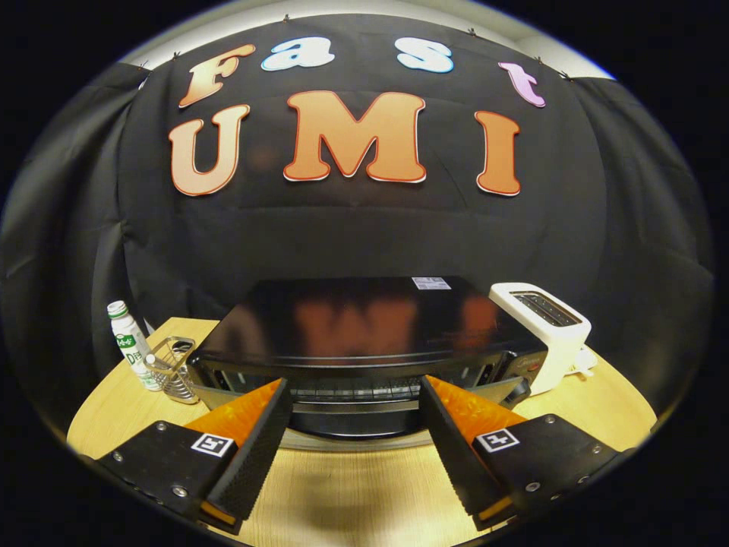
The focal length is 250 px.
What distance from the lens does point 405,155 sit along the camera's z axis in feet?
1.70

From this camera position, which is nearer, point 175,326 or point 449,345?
point 449,345

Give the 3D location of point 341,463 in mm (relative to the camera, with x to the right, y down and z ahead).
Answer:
(-23, 248, 203)

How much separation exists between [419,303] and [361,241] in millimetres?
353

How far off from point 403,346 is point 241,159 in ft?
1.97

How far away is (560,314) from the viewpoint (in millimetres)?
288

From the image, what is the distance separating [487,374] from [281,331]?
0.624 feet

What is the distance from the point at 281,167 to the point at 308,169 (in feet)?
0.22

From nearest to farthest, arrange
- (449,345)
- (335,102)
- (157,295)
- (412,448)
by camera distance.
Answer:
(449,345)
(412,448)
(335,102)
(157,295)

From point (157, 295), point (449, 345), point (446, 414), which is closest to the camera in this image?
point (446, 414)

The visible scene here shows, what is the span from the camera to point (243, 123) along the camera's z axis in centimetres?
46.3

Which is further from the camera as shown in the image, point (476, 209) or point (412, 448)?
point (476, 209)

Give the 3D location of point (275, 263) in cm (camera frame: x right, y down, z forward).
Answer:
(-22.2, -3.1, 59.3)

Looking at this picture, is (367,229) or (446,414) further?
(367,229)

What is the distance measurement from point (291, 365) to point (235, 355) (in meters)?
0.05

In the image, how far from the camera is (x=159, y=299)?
0.62 meters

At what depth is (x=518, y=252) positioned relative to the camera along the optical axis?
615mm

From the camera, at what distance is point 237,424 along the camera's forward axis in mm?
80

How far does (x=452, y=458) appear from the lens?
2.77 inches

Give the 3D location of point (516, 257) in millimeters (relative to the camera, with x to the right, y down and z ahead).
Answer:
(439, -56, 621)

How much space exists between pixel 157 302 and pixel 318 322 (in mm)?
771

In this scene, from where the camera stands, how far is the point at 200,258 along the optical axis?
0.59 meters

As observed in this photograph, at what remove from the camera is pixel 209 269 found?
0.60m
